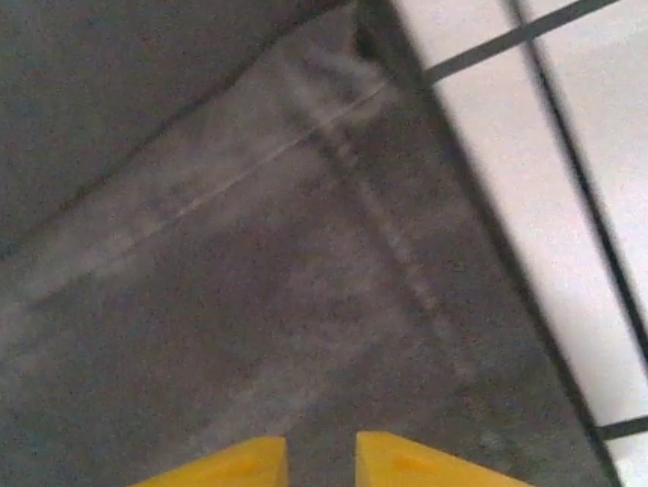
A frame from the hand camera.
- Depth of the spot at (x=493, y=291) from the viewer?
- 15.5 cm.
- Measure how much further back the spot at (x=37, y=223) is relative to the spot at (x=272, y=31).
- 2.9 cm.
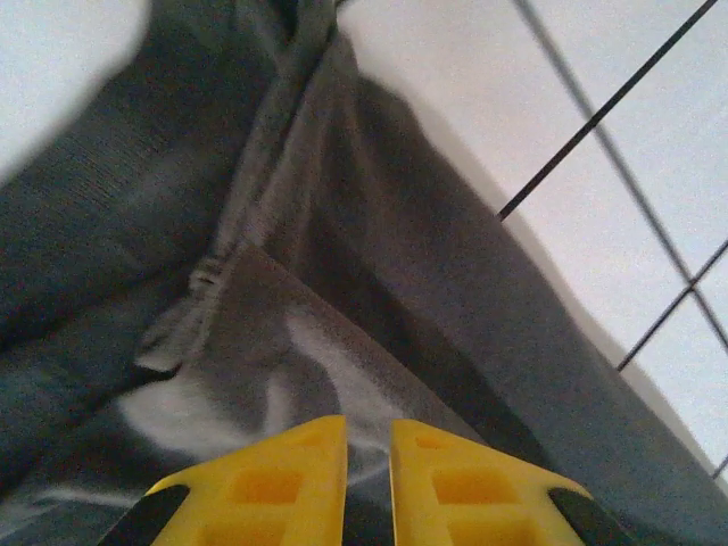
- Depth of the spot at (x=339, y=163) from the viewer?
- 15.3 cm.
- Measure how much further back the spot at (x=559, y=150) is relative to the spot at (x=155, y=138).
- 4.9 cm.
